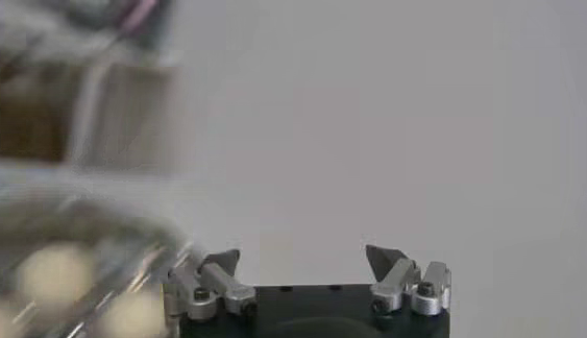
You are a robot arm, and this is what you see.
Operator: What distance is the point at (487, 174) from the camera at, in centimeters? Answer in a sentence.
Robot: The distance from the camera to the point at (487, 174) is 42.0 cm.
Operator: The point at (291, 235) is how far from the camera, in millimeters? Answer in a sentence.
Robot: From the lens, the point at (291, 235) is about 633 mm away.
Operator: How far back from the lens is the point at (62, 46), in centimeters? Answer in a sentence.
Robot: The depth of the point at (62, 46) is 98.0 cm.
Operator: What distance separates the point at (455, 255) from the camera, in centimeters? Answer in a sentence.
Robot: The z-distance from the camera to the point at (455, 255) is 42.7 cm.
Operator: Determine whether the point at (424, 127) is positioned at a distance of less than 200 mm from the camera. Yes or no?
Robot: No
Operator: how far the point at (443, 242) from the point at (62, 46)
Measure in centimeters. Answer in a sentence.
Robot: Measured in 3D, the distance from the point at (443, 242) to the point at (62, 46) is 110.1 cm.
